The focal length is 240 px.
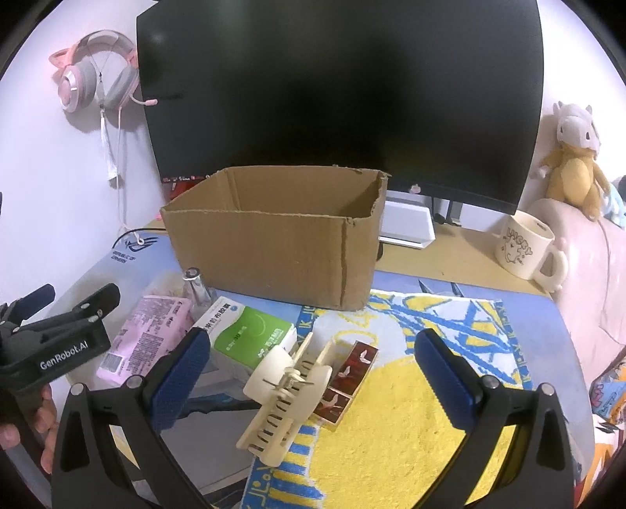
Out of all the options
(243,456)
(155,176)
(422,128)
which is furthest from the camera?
(155,176)

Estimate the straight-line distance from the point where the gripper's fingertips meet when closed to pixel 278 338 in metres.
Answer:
0.048

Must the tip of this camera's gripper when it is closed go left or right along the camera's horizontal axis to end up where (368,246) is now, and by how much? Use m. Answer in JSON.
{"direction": "right", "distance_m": 0.044}

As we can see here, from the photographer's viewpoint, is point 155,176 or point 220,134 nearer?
point 220,134

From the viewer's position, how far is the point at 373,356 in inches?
7.10

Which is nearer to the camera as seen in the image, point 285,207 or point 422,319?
point 422,319

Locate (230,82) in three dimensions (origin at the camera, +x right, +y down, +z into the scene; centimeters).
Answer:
(-11.3, -24.4, 25.1)

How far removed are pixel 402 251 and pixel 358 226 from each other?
0.652ft

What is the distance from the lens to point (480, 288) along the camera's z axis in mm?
271

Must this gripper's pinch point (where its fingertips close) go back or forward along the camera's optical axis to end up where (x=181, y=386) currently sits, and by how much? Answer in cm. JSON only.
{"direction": "back", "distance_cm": 5.7}

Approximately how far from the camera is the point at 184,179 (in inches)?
14.77

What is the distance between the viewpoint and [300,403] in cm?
12.7

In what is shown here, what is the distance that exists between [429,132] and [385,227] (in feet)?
0.504

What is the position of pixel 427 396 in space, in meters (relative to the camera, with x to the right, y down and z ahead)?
(0.097, 0.115, 0.163)

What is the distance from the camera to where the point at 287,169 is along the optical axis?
31.8cm

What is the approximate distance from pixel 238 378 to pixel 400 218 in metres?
0.291

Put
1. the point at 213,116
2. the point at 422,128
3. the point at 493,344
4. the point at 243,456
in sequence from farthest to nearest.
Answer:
the point at 213,116 > the point at 422,128 > the point at 493,344 > the point at 243,456

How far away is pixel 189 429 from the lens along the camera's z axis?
0.140 m

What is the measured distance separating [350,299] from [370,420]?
0.112 meters

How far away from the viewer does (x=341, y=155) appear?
29.4cm

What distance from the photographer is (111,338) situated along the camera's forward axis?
20.2 cm

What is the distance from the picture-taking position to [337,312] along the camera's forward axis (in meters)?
0.248

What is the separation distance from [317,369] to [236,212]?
13.8cm

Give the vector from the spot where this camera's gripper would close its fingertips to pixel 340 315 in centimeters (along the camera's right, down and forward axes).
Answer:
(2.8, 2.1, 11.6)

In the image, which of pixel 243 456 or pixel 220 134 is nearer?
pixel 243 456

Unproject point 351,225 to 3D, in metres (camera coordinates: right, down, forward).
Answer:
(0.029, -0.026, 0.174)

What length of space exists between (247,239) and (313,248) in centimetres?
6.1
